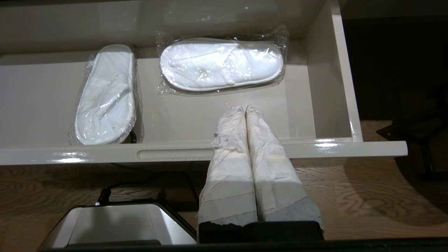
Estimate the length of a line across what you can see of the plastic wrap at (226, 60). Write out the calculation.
Actual size ≈ 28.8 cm
Opposite edges: (160, 64), (286, 57)
Size in pixels = √((286 - 160)² + (64 - 57)²) = 126 px
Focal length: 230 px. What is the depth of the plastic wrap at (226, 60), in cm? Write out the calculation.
Depth = focal length · actual size / size in pixels = 230 · 28.8 / 126 = 52.6 cm
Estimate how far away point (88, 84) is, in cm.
49.0
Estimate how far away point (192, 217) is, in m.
0.838
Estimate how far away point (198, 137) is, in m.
0.508
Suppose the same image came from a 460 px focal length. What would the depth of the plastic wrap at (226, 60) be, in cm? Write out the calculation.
Depth = focal length · actual size / size in pixels = 460 · 28.8 / 126 = 105.1 cm
